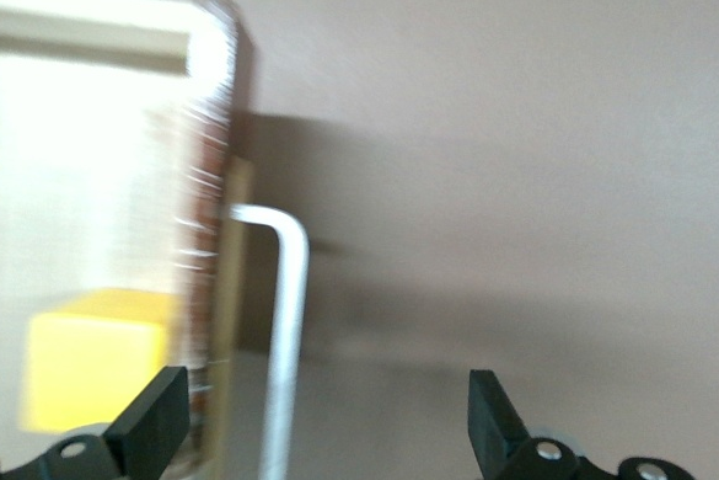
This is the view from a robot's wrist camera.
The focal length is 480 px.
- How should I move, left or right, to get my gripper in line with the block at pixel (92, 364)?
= left
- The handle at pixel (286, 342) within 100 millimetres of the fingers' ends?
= Yep
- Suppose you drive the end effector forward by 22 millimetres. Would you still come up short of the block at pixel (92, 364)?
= Yep
